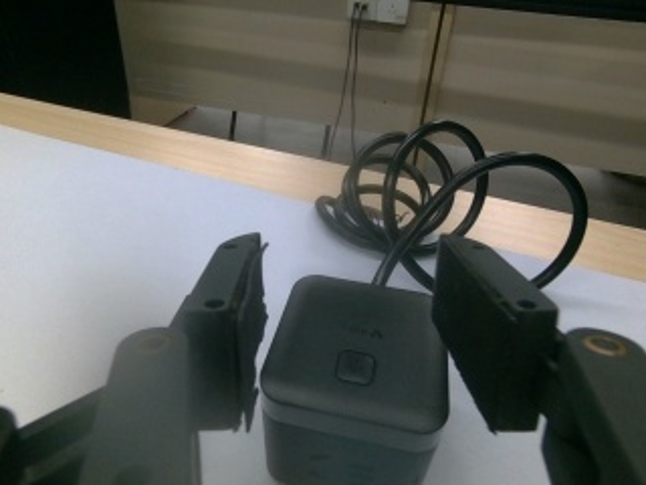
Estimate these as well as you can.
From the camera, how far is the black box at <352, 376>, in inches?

The depth is 6 in.

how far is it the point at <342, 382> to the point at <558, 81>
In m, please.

About 1.32 m.

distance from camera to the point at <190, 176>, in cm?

About 35 cm from the camera.

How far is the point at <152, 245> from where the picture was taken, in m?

Estimated at 0.28 m.

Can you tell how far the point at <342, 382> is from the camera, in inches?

5 in, roughly.

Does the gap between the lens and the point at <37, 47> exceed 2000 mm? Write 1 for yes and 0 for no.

0

